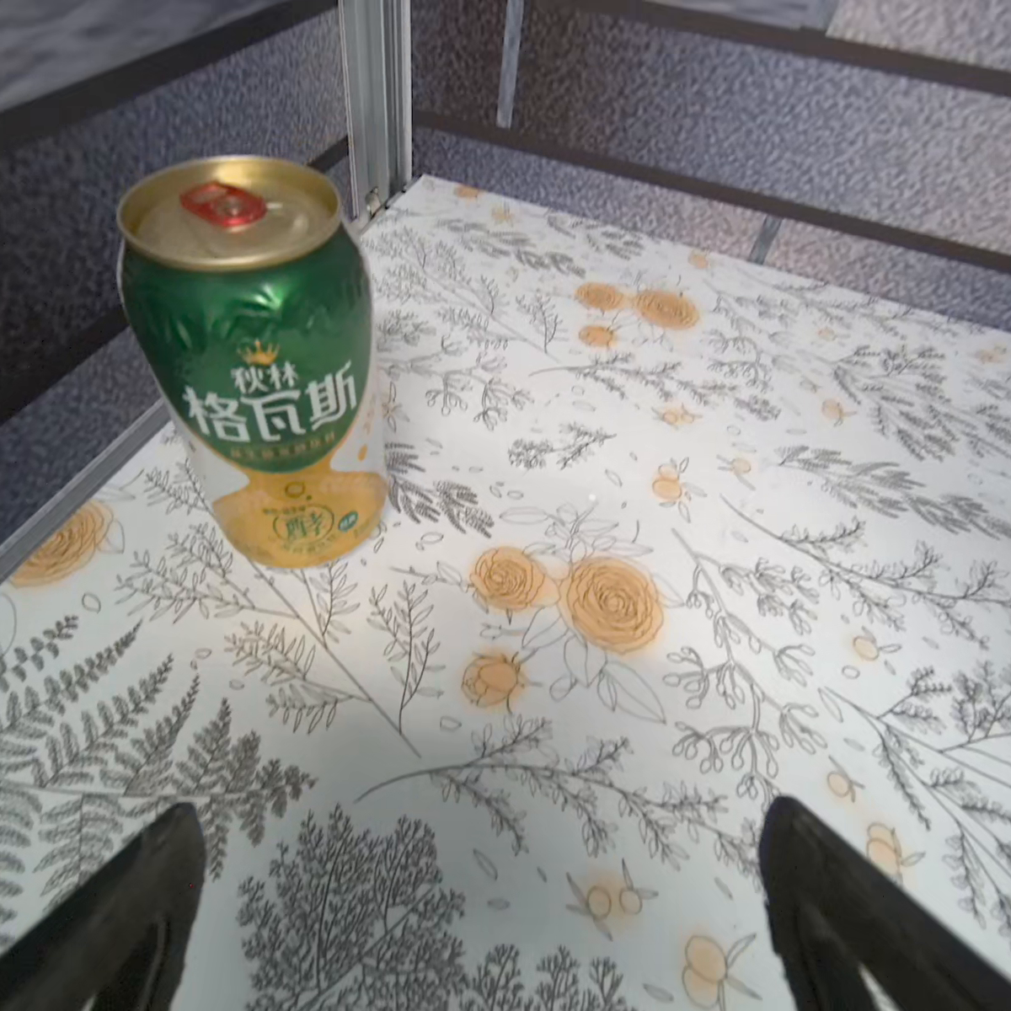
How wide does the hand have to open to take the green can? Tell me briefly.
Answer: Width-wise, the green can comes in at 5.9cm.
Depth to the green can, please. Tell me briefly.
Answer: The scene depth at the green can is 14.1cm.
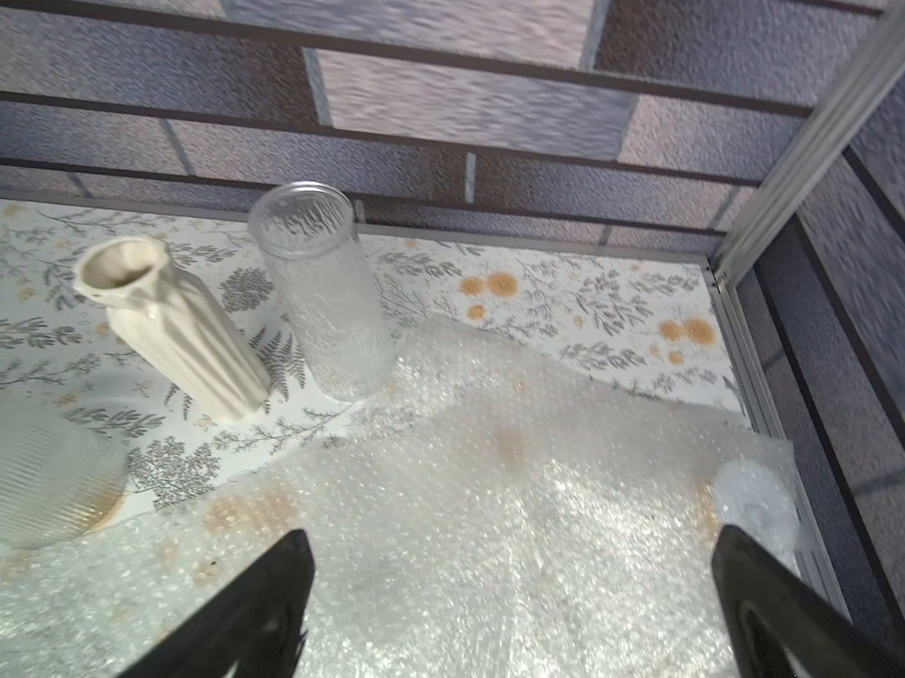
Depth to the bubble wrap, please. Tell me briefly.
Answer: The scene depth at the bubble wrap is 36.3cm.
